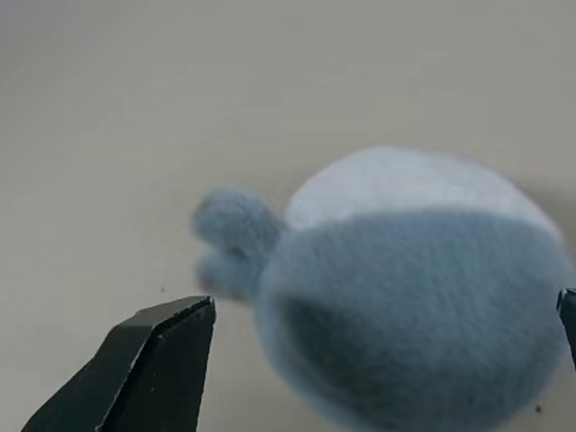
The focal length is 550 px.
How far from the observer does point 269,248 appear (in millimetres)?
113

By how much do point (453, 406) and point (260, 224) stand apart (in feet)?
0.17

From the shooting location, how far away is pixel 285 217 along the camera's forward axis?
11.7 cm

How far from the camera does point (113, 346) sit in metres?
0.07

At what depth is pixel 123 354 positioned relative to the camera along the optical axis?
0.07m

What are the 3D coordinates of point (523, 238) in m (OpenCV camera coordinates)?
(0.045, 0.004, 0.102)

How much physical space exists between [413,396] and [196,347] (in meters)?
0.04

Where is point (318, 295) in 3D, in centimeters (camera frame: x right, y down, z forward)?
(0.6, 1.5, 10.3)

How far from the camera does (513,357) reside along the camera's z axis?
100 mm

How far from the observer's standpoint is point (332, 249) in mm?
105

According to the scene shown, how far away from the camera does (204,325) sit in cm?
10.3

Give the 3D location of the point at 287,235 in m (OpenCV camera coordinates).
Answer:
(0.000, 0.004, 0.111)

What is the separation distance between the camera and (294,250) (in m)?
0.11

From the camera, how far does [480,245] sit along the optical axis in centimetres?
10.1
